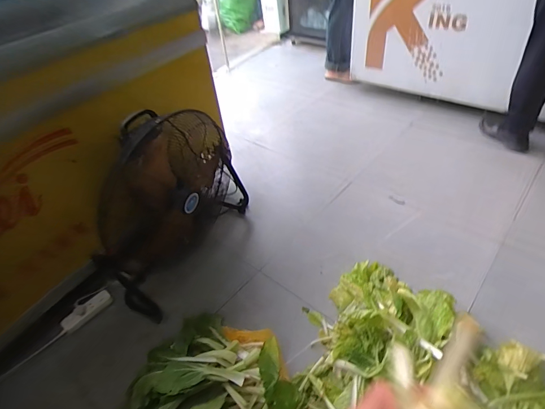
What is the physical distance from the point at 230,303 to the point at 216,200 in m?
0.356

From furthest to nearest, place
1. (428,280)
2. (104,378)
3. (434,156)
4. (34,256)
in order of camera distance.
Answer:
(434,156) → (428,280) → (104,378) → (34,256)

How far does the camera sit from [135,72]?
3.345 feet

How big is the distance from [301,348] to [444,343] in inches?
14.53

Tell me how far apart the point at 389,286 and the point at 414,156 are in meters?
0.765

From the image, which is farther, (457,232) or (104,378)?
(457,232)

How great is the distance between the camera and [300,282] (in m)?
1.108

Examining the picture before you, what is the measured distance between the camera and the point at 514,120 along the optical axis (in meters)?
1.450

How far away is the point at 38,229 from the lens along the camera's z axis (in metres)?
0.837

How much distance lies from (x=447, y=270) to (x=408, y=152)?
65.8 cm

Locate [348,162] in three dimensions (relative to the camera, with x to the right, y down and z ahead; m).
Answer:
(0.349, -0.190, 1.543)

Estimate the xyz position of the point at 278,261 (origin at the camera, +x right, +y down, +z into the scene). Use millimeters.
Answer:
(22, 198, 1176)

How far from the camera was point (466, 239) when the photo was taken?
1.177m

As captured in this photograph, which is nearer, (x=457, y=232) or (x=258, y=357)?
(x=258, y=357)

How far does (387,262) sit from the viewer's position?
1155mm

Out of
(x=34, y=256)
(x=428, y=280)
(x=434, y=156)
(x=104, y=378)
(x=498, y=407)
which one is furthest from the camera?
(x=434, y=156)

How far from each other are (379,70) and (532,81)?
2.583ft

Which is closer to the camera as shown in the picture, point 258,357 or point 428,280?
point 258,357

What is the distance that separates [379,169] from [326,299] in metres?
0.698

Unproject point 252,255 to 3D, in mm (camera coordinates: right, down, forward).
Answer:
(-70, 181, 1210)

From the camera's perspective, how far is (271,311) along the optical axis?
105.7 centimetres

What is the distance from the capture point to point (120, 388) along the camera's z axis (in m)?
0.993

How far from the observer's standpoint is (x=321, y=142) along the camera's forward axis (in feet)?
5.635
